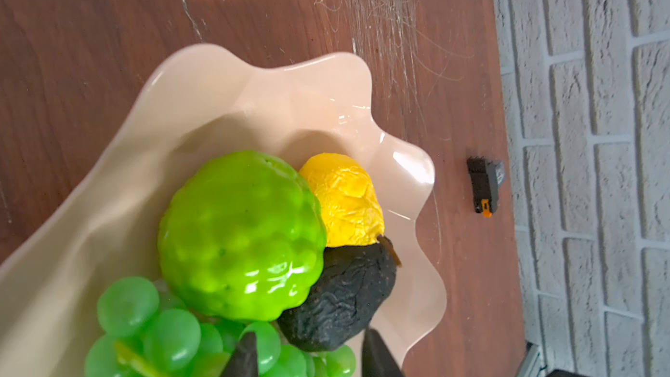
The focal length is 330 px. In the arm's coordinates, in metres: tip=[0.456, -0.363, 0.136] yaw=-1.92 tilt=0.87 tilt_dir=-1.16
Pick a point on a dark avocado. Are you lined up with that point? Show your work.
Dark avocado: pixel (353, 286)
Going straight down, the gripper lands at: (234, 307)
Gap right in the image ~ 0.082 m
Gap up in the image ~ -0.009 m (measured in the arm's xy plane; from this camera angle, the point appears above the landing spot)
Image right, in the arm's axes = (cos(yaw), sin(yaw)) = (cos(-1.92), sin(-1.92)) = (-0.342, -0.940)
Image up, in the arm's axes = (-sin(yaw), cos(yaw)) = (0.940, -0.342)
Move = gap right * image right + gap up * image up = 0.082 * (-0.342, -0.940) + (-0.009) * (0.940, -0.342) = (-0.037, -0.074) m
Goal = tip + move = (0.456, -0.363) + (-0.037, -0.074) = (0.419, -0.437) m
Distance to move = sqrt((-0.037)**2 + (-0.074)**2) = 0.083 m
Lined up (within 0.02 m)? 0.083 >= 0.02, so no
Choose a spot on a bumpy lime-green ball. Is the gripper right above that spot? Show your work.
Bumpy lime-green ball: pixel (241, 227)
Going straight down, the gripper lands at: (234, 307)
Gap right in the image ~ 0.000 m
Gap up in the image ~ 0.029 m
Image right, in the arm's axes = (cos(yaw), sin(yaw)) = (cos(-1.92), sin(-1.92)) = (-0.342, -0.940)
Image up, in the arm's axes = (-sin(yaw), cos(yaw)) = (0.940, -0.342)
Move = gap right * image right + gap up * image up = 0.000 * (-0.342, -0.940) + 0.029 * (0.940, -0.342) = (0.027, -0.010) m
Goal = tip + move = (0.456, -0.363) + (0.027, -0.010) = (0.483, -0.373) m
Distance to move = sqrt(0.027**2 + (-0.010)**2) = 0.029 m
Lined up (within 0.02 m)? 0.029 >= 0.02, so no
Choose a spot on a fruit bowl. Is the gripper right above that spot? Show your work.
Fruit bowl: pixel (212, 107)
Going straight down, the gripper lands at: (234, 307)
Gap right in the image ~ -0.004 m
Gap up in the image ~ 0.077 m
Image right, in the arm's axes = (cos(yaw), sin(yaw)) = (cos(-1.92), sin(-1.92)) = (-0.342, -0.940)
Image up, in the arm's axes = (-sin(yaw), cos(yaw)) = (0.940, -0.342)
Move = gap right * image right + gap up * image up = -0.004 * (-0.342, -0.940) + 0.077 * (0.940, -0.342) = (0.074, -0.023) m
Goal = tip + move = (0.456, -0.363) + (0.074, -0.023) = (0.530, -0.386) m
Distance to move = sqrt(0.074**2 + (-0.023)**2) = 0.077 m
Lined up (within 0.02 m)? 0.077 >= 0.02, so no
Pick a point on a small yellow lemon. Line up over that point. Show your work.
Small yellow lemon: pixel (337, 177)
Going straight down, the gripper lands at: (234, 307)
Gap right in the image ~ 0.071 m
Gap up in the image ~ 0.049 m
Image right, in the arm's axes = (cos(yaw), sin(yaw)) = (cos(-1.92), sin(-1.92)) = (-0.342, -0.940)
Image up, in the arm's axes = (-sin(yaw), cos(yaw)) = (0.940, -0.342)
Move = gap right * image right + gap up * image up = 0.071 * (-0.342, -0.940) + 0.049 * (0.940, -0.342) = (0.022, -0.083) m
Goal = tip + move = (0.456, -0.363) + (0.022, -0.083) = (0.478, -0.446) m
Distance to move = sqrt(0.022**2 + (-0.083)**2) = 0.086 m
Lined up before the move (within 0.02 m)? 0.086 >= 0.02, so no
